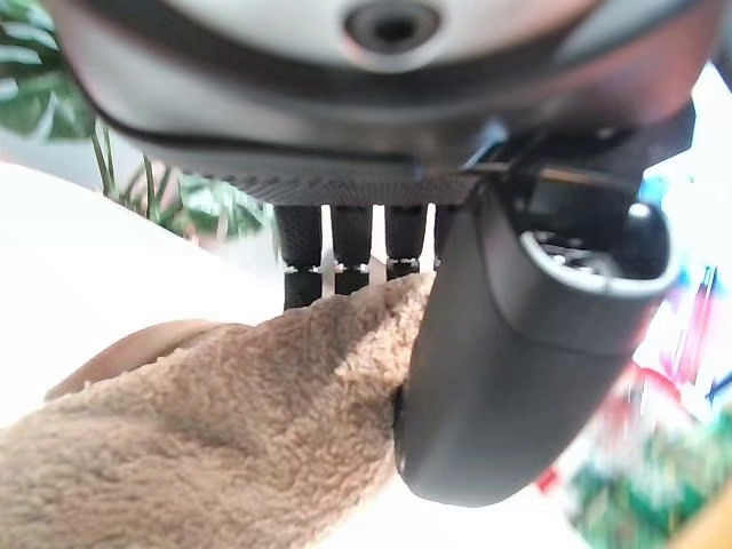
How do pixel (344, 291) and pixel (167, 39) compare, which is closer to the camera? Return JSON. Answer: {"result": "pixel (167, 39)"}
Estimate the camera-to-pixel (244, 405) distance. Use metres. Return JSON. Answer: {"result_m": 0.09}
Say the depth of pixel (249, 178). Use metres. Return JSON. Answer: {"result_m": 0.07}
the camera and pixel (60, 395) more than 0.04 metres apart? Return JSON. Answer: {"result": true}
